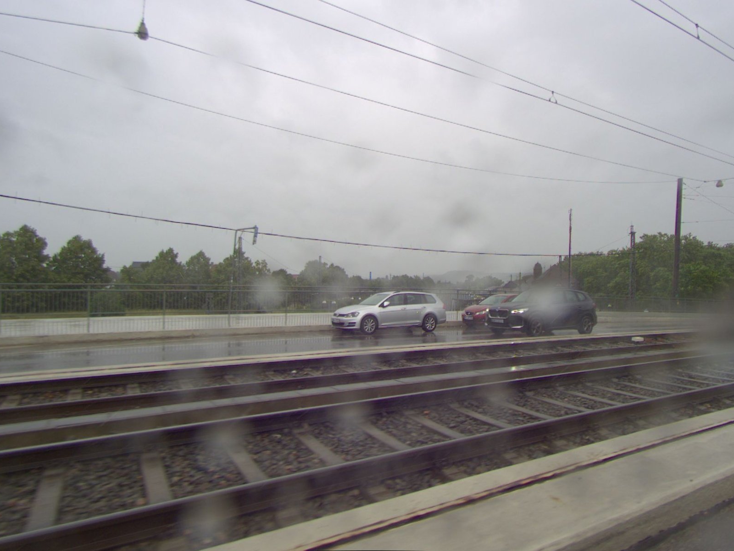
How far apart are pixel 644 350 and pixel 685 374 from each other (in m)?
1.66

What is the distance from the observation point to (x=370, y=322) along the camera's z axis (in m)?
15.6

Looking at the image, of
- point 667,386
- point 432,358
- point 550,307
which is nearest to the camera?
point 667,386

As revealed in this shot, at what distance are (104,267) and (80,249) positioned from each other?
4.07 metres

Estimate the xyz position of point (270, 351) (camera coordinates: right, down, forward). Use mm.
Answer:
(-1853, 1417, 8750)

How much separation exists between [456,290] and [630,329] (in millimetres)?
12381

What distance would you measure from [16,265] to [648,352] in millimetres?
72973

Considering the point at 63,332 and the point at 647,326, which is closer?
the point at 63,332

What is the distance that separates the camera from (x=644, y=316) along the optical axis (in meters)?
27.9

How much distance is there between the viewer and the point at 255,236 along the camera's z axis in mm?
18649

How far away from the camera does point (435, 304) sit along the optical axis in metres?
17.2

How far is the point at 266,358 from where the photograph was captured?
8.21m

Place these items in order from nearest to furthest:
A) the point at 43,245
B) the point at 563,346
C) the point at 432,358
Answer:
the point at 432,358 → the point at 563,346 → the point at 43,245

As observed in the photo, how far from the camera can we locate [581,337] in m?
11.8

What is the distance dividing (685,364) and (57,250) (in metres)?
81.0

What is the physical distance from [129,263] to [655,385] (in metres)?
87.1

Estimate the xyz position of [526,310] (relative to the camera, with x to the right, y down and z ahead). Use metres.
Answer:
(5.43, 1.12, 15.26)

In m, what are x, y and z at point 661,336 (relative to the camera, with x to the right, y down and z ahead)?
(8.51, 1.69, 12.92)

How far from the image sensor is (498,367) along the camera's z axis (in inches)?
278

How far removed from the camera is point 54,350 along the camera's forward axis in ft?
41.7

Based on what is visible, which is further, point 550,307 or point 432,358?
point 550,307

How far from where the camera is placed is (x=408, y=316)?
16523 mm
